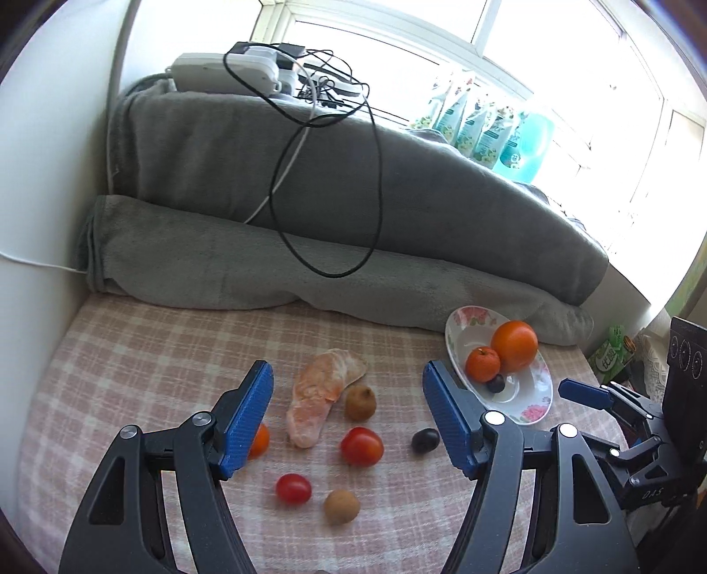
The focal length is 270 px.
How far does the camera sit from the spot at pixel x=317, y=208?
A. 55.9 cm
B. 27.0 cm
B.
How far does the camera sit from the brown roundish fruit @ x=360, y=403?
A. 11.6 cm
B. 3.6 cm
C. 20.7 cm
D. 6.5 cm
C.
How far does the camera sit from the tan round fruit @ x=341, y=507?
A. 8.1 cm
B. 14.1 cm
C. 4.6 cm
B.
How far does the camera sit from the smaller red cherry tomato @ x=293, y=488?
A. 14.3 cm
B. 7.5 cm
A.
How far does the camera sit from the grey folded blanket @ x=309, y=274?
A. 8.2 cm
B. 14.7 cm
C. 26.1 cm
C.
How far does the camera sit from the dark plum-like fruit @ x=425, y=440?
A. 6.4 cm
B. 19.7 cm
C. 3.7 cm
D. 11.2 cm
B.
